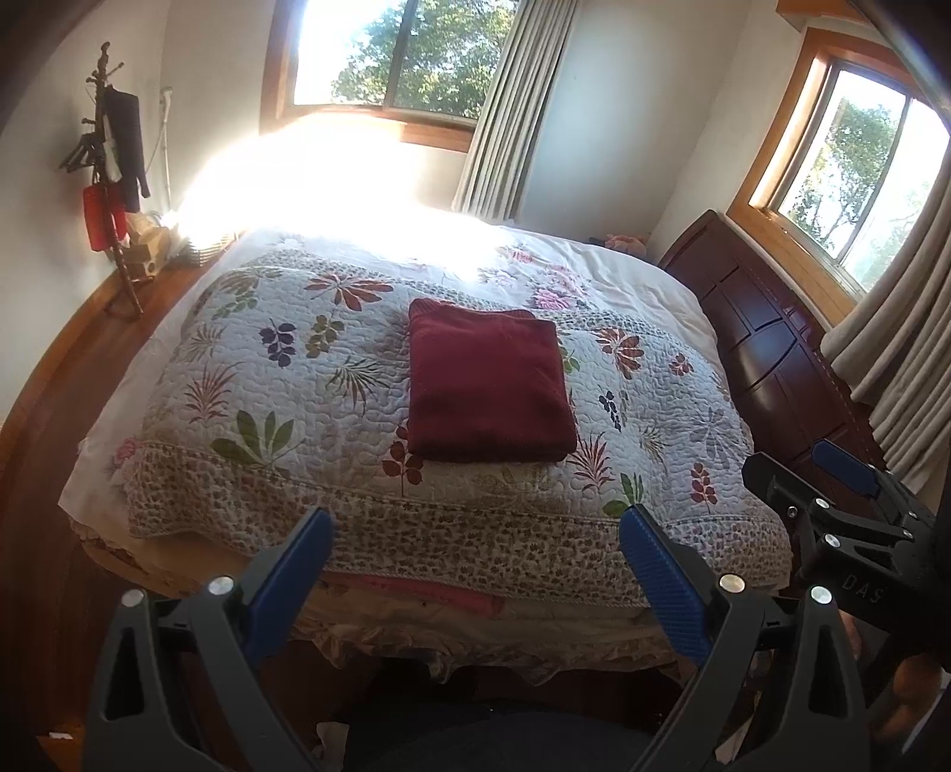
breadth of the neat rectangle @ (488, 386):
23.2 cm
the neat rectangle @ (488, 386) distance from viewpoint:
52.7 cm
